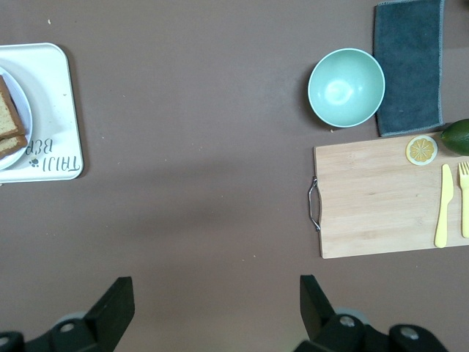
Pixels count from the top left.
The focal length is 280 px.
> Please tell me the depth of the wooden cutting board as seen from the camera. Reply in plain English.
Looks like 0.57 m.
> Width of the lemon slice please. Reply in plain English.
Something like 0.06 m.
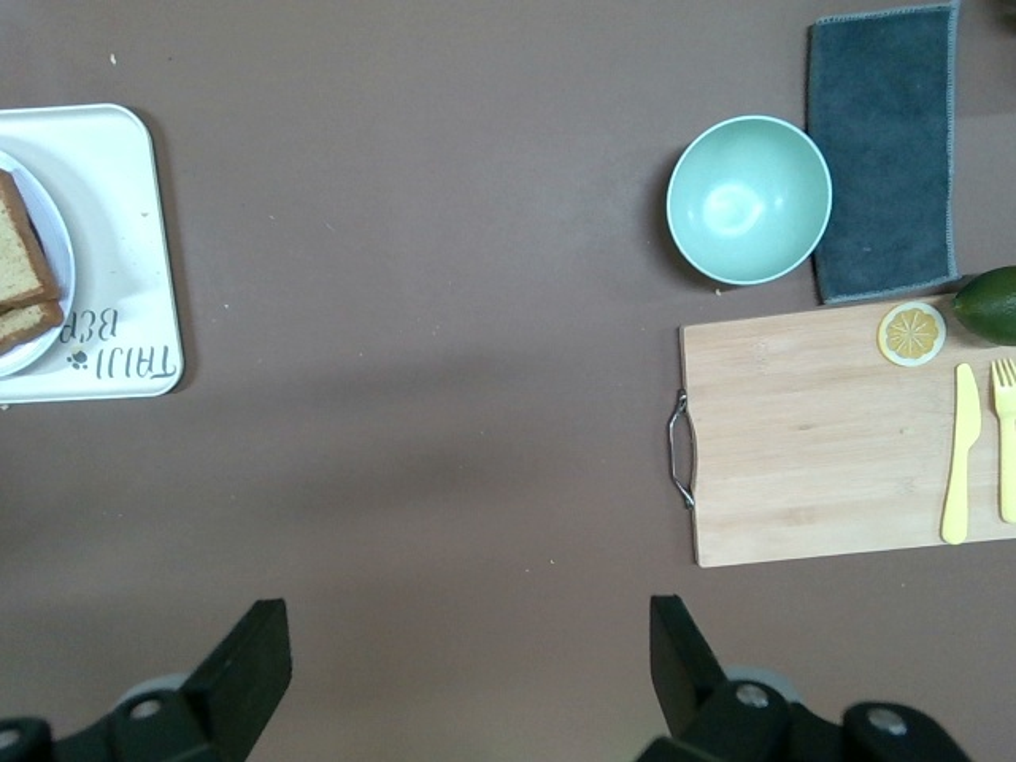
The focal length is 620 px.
> Please tell me the depth of the plate as seen from the camera. Reply in plain English.
Looks like 0.56 m.
